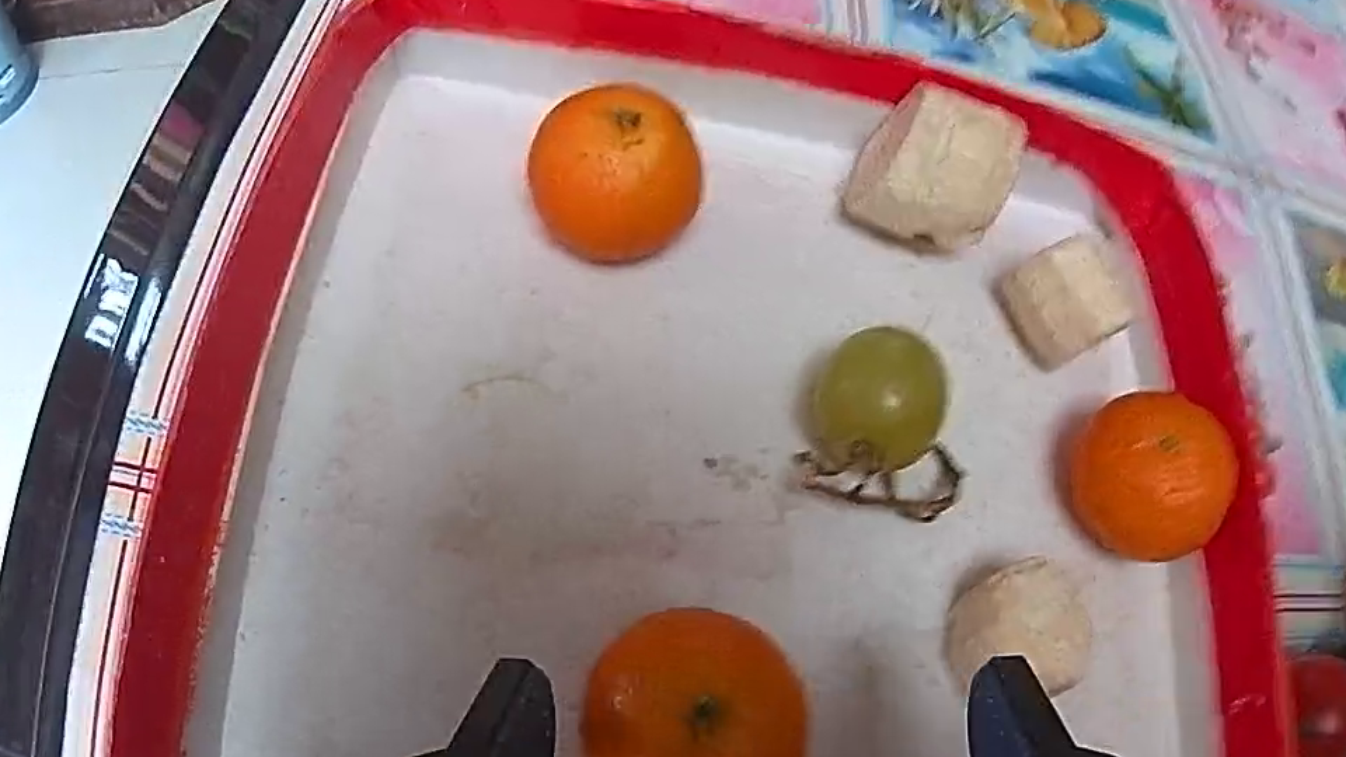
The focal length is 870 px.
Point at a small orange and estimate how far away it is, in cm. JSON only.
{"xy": [697, 710], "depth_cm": 11.7}
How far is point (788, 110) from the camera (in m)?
0.195
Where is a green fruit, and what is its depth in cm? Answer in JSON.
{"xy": [884, 394], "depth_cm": 15.4}
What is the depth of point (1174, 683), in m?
0.173
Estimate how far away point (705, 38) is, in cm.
17.7
